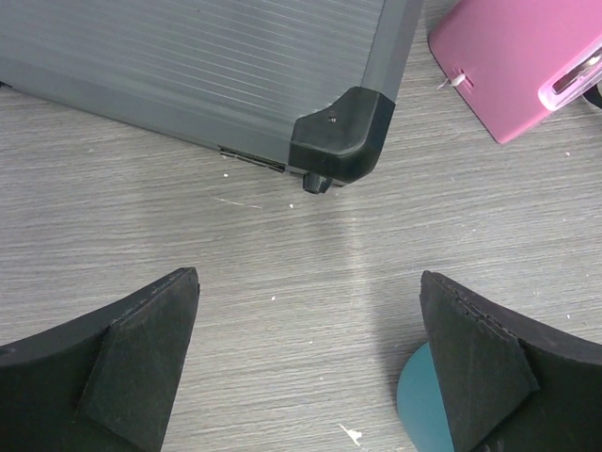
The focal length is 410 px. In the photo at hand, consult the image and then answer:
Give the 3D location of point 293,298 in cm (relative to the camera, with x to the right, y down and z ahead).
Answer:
(-0.5, 5.7, 32.0)

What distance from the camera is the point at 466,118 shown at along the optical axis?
317 mm

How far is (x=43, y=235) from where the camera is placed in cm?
31.9

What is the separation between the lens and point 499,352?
0.085 meters

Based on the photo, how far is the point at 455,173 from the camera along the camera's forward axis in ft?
1.044

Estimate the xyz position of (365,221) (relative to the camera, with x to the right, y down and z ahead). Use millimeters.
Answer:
(51, -3, 319)

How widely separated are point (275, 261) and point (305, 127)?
5.18 inches

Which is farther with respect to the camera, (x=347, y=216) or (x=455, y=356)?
(x=347, y=216)

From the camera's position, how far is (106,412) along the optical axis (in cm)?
8.6

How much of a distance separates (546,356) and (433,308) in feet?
0.207

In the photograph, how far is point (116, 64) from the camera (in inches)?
8.59

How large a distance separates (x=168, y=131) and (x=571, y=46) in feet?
0.745

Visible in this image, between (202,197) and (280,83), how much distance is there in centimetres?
13.2

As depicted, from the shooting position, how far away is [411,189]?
31.9 cm

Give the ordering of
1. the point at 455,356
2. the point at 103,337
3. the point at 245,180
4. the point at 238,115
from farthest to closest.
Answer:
the point at 245,180, the point at 238,115, the point at 455,356, the point at 103,337

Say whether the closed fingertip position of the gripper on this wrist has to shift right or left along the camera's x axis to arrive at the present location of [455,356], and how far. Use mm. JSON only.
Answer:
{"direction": "right", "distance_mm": 41}

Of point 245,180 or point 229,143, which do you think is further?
point 245,180

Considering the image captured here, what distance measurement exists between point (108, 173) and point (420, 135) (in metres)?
0.245

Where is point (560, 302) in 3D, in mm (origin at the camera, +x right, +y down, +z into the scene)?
(211, 62, 320)

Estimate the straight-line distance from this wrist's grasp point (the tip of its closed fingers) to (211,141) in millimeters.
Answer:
120

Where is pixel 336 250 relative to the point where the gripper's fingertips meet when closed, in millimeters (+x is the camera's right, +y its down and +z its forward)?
(26, 0, 170)

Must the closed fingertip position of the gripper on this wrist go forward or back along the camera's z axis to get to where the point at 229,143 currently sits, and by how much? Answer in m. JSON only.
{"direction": "forward", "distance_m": 0.081}

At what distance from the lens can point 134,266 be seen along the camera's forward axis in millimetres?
320

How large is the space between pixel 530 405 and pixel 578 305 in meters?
0.310

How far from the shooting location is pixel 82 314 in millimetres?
321

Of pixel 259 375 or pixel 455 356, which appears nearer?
pixel 455 356

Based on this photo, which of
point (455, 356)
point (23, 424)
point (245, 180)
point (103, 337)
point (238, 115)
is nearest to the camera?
point (23, 424)
